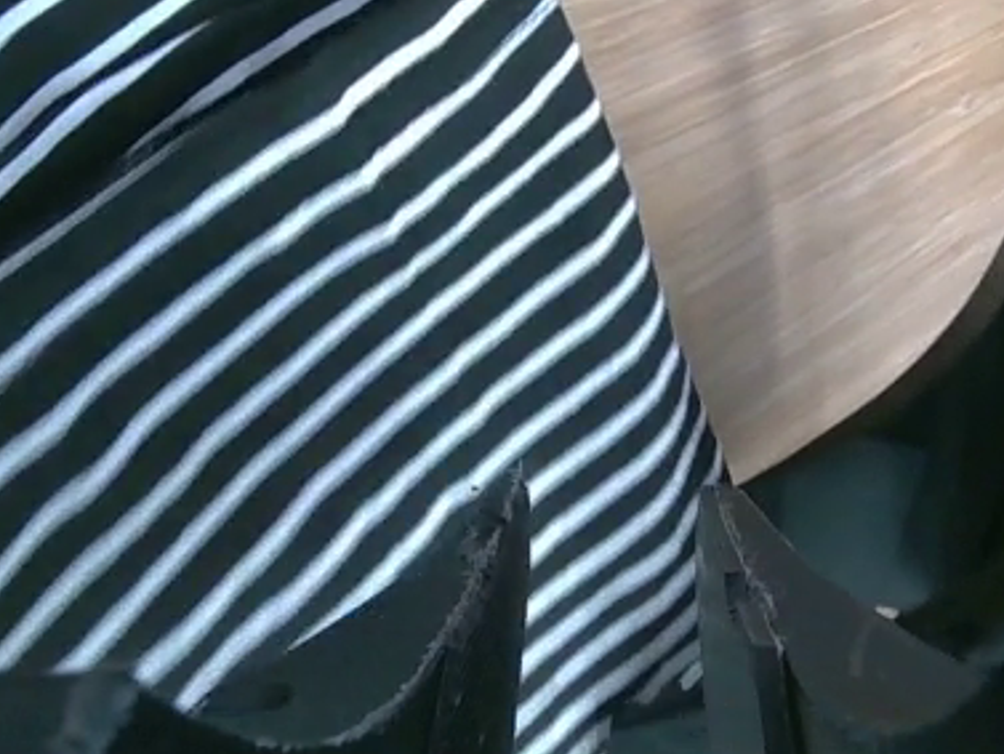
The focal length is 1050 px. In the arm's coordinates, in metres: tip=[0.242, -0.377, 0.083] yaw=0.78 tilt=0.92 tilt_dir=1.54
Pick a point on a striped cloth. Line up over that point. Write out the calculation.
Striped cloth: pixel (233, 329)
Going straight down, the gripper lands at: (370, 389)
Error right in the image: about -0.033 m
Error up in the image: about 0.021 m
Image right, in the arm's axes = (cos(yaw), sin(yaw)) = (cos(0.78), sin(0.78)) = (0.711, 0.703)
Image up, in the arm's axes = (-sin(yaw), cos(yaw)) = (-0.703, 0.711)
Move = error right * image right + error up * image up = -0.033 * (0.711, 0.703) + 0.021 * (-0.703, 0.711) = (-0.038, -0.008) m
New position = tip + move = (0.242, -0.377) + (-0.038, -0.008) = (0.204, -0.385) m
Distance to move = sqrt((-0.038)^2 + (-0.008)^2) = 0.039 m
Already lined up (within 0.02 m)? 0.039 >= 0.02, so no
